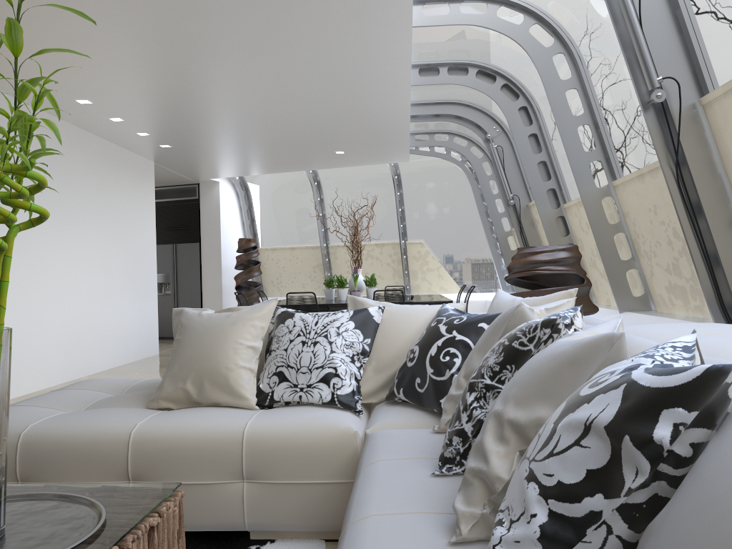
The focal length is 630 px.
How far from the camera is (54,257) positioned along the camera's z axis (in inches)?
268

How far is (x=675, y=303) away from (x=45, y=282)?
593cm

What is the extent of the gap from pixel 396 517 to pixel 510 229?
840 centimetres

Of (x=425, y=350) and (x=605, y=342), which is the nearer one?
(x=605, y=342)

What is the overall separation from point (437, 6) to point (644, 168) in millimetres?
2186

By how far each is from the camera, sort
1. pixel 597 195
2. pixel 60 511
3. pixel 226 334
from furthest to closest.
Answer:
pixel 597 195
pixel 226 334
pixel 60 511

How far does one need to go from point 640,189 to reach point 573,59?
4.11ft

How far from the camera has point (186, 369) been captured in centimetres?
288

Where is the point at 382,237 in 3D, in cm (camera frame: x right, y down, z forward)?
(30, -69, 1193)

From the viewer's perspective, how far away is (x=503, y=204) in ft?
31.3

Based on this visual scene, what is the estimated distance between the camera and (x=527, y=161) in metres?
6.48

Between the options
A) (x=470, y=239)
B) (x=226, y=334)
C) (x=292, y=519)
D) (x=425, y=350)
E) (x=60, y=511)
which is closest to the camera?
(x=60, y=511)

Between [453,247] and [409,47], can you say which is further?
[453,247]

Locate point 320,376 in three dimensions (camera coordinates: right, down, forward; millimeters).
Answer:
(-198, 444, 2765)

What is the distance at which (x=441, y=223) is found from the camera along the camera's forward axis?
11530 millimetres

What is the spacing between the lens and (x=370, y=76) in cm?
582

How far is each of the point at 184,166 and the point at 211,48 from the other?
5.24 meters

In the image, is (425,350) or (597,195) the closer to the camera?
(425,350)

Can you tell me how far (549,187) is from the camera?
646 cm

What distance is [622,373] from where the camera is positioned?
0.99 m

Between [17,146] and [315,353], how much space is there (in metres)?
4.93

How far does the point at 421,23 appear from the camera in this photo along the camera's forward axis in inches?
198

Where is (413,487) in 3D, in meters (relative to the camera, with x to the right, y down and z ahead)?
(0.13, 0.56, 1.67)
